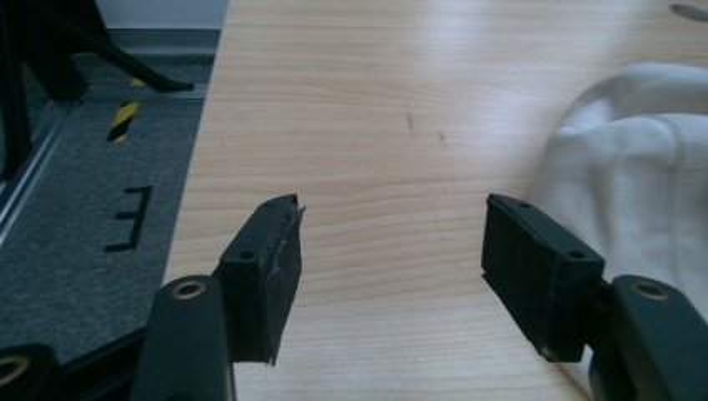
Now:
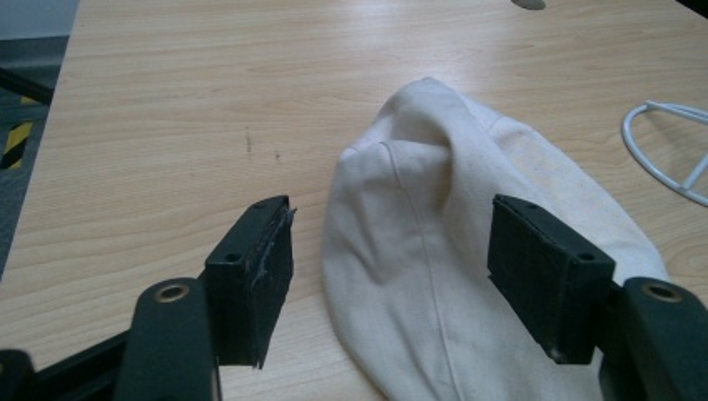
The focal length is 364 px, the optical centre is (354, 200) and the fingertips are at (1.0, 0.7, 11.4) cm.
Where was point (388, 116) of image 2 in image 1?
[601, 99]
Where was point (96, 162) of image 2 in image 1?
[258, 120]
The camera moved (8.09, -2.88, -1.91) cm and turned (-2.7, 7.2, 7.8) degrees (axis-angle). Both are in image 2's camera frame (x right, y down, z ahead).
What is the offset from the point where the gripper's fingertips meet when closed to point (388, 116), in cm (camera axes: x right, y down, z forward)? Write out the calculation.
In image 1: (601, 99)
Lens distortion: small
With the camera's turn undone = (601, 99) rotated by (2.7, -7.2, -7.8) degrees = (527, 60)
Shift in x = 527 − 388 = 139 px
Pixels from centre = 527 − 354 = 173 px
Depth = (focal length × move right − pixels from centre × move ahead) ÷ shift = (364 × 8.09 − 173 × (-1.91)) ÷ 139 = (2944.76 − (-330.43)) ÷ 139 = 3275.19 ÷ 139 = 23.6 cm
Right of the camera = (x − centre x) × depth ÷ focal length = (388 − 354) × 23.6 ÷ 364 = 2.2 cm
Down from the camera = (y − centre y) × depth ÷ focal length = (116 − 200) × 23.6 ÷ 364 = -5.4 cm
From the fingertips = (right, down, depth) − fingertips = (2.2, -5.4, 23.6) − (1.0, 0.7, 11.4) = (1.2, -6.1, 12.2) cm
Would closing now pinch that exact spot? no
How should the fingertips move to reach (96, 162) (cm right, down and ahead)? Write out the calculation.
In image 1: (258, 120)
Lens distortion: small
With the camera's turn undone = (258, 120) rotated by (2.7, -7.2, -7.8) degrees = (194, 116)
Shift in x = 194 − 96 = 98 px
Pixels from centre = 194 − 354 = -160 px
Depth = (focal length × move right − pixels from centre × move ahead) ÷ shift = (364 × 8.09 − (-160) × (-1.91)) ÷ 98 = (2944.76 − 305.6) ÷ 98 = 2639.16 ÷ 98 = 26.9 cm
Right of the camera ≈ -19.4 cm
Down from the camera ≈ -2.8 cm
From the fingertips = (right, down, depth) − fingertips = (-19.4, -2.8, 26.9) − (1.0, 0.7, 11.4) = (-20.4, -3.5, 15.5) cm
Would closing now pinch that exact spot? no
